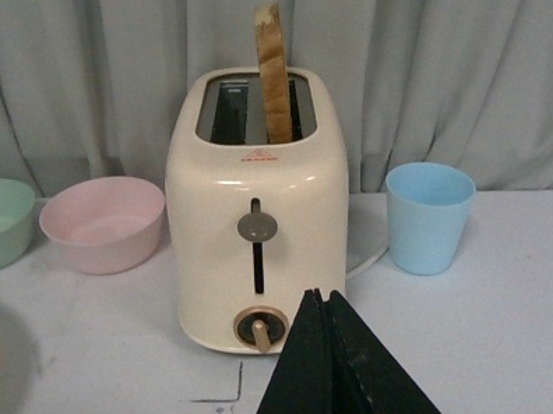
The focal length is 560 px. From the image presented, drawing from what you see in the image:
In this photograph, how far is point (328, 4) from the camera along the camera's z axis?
48.2cm

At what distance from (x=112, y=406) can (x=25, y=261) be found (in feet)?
0.69

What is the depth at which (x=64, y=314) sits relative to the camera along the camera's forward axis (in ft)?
1.57

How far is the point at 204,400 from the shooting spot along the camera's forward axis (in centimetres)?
40.3

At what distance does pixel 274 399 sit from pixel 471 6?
499 mm

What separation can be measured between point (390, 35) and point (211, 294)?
30.0 cm

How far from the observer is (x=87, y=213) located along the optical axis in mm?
576

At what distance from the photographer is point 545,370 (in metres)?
0.43

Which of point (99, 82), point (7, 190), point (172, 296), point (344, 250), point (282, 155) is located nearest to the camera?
point (282, 155)

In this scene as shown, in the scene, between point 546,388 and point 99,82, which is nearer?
point 546,388

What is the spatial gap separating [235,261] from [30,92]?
1.024 ft

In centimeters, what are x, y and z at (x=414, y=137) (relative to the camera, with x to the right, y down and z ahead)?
(14.2, -7.3, 58.0)

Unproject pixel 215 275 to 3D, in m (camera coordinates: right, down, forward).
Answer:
(-0.042, 0.047, 0.384)

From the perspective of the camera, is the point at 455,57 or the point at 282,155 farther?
the point at 455,57

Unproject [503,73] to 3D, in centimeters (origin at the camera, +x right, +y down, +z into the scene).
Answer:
(22.1, -13.1, 54.2)

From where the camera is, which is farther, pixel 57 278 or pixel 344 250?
pixel 57 278

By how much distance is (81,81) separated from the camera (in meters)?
0.52

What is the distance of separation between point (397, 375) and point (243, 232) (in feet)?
0.87

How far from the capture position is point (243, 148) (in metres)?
0.38

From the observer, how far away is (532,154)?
601 mm

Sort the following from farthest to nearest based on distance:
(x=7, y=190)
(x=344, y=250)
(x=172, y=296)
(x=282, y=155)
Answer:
(x=7, y=190) → (x=172, y=296) → (x=344, y=250) → (x=282, y=155)

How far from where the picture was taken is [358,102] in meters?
0.54
